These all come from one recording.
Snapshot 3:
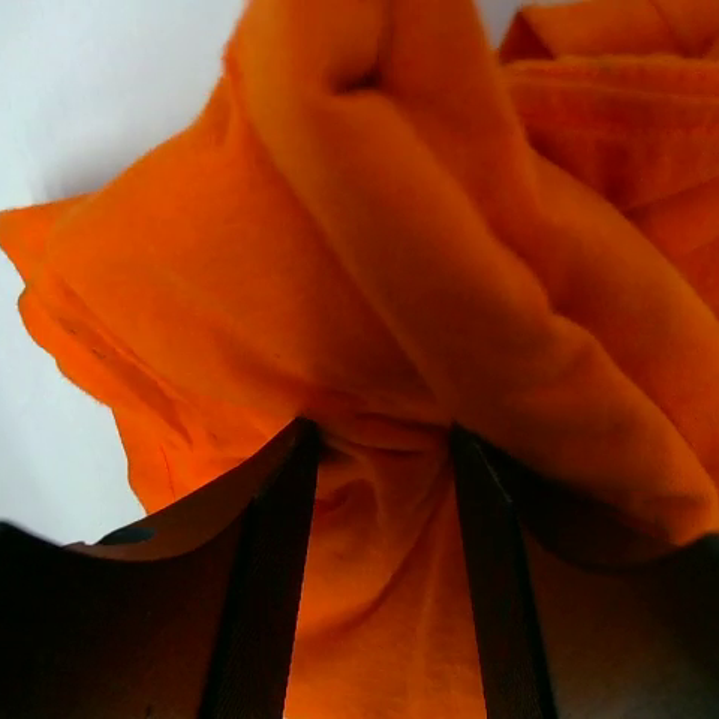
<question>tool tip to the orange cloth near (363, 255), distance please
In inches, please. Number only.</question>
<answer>2.0</answer>
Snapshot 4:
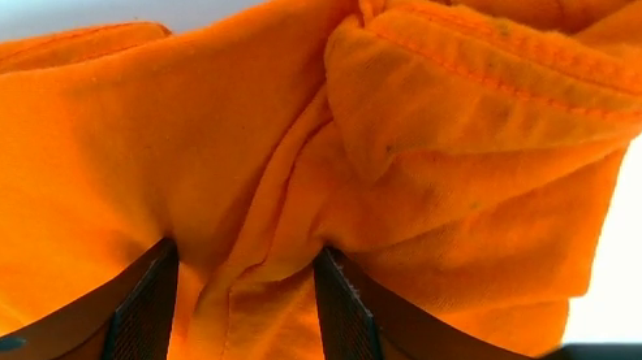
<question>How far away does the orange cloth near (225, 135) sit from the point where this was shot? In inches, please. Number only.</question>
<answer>5.0</answer>
